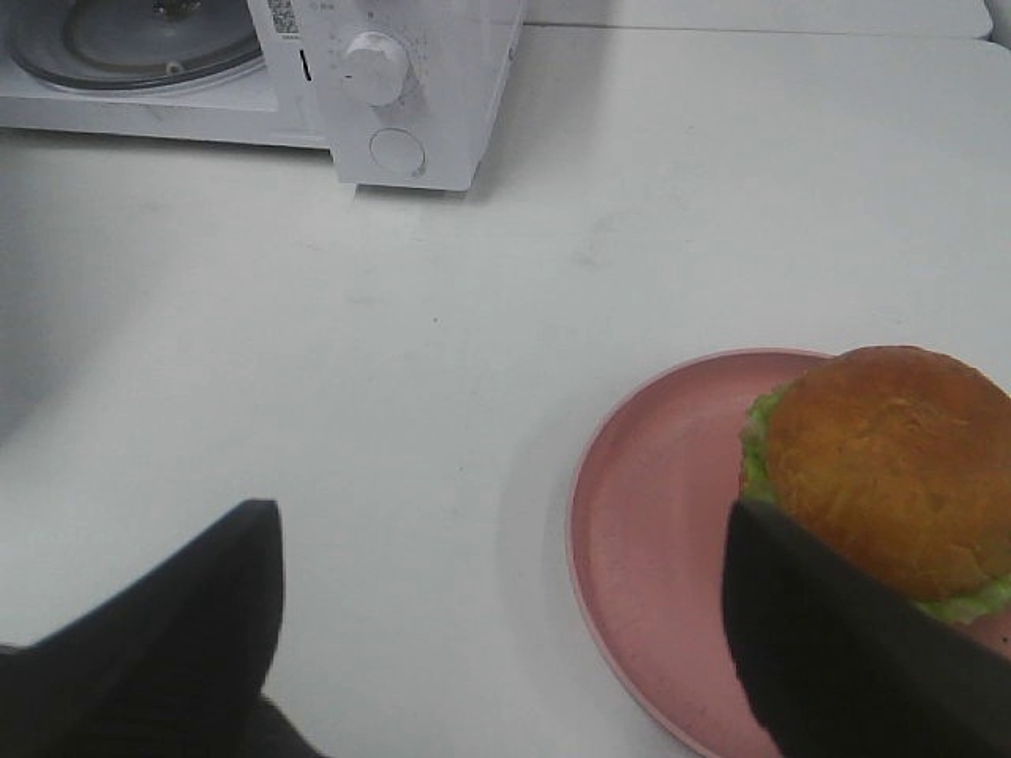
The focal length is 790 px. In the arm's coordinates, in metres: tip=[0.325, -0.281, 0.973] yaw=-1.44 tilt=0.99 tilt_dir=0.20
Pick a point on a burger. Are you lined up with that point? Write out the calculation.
Burger: at (891, 468)
Where the gripper would land if it went straight down: below the image
Offset right in the image: about 0.118 m
Offset up in the image: about 0.076 m
Image right, in the arm's axes = (cos(yaw), sin(yaw)) = (cos(-1.44), sin(-1.44)) = (0.130, -0.991)
Image up, in the arm's axes = (-sin(yaw), cos(yaw)) = (0.991, 0.130)
Move = offset right * image right + offset up * image up = 0.118 * (0.130, -0.991) + 0.076 * (0.991, 0.130) = (0.091, -0.107) m
New position = tip + move = (0.325, -0.281) + (0.091, -0.107) = (0.416, -0.388) m
Length of the move = sqrt(0.091^2 + (-0.107)^2) = 0.140 m
Lined up (within 0.02 m)? 0.140 >= 0.02, so no
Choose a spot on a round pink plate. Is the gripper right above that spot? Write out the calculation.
Round pink plate: at (657, 547)
Where the gripper would land if it went straight down: below the image
Offset right in the image: about 0.050 m
Offset up in the image: about 0.093 m
Image right, in the arm's axes = (cos(yaw), sin(yaw)) = (cos(-1.44), sin(-1.44)) = (0.130, -0.991)
Image up, in the arm's axes = (-sin(yaw), cos(yaw)) = (0.991, 0.130)
Move = offset right * image right + offset up * image up = 0.050 * (0.130, -0.991) + 0.093 * (0.991, 0.130) = (0.099, -0.037) m
New position = tip + move = (0.325, -0.281) + (0.099, -0.037) = (0.424, -0.318) m
Length of the move = sqrt(0.099^2 + (-0.037)^2) = 0.106 m
Lined up (within 0.02 m)? 0.106 >= 0.02, so no
